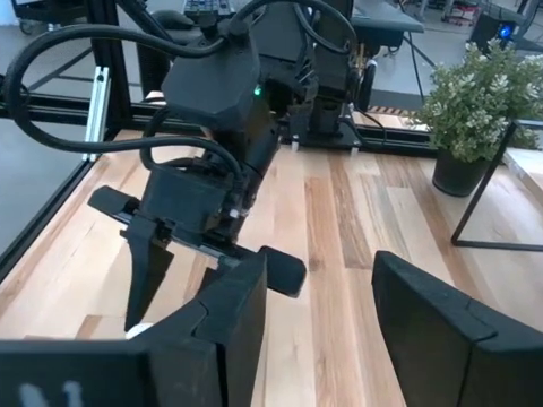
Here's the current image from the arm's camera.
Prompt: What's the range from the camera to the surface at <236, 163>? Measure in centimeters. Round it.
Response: Around 28 centimeters

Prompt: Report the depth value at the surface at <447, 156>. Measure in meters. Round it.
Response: Around 0.55 meters

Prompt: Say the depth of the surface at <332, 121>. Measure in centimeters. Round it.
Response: Around 65 centimeters

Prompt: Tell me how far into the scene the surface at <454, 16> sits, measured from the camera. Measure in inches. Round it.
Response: Around 189 inches

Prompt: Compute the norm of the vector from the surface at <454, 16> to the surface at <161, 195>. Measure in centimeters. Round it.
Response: Around 581 centimeters

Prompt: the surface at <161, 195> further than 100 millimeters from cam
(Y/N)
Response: Y

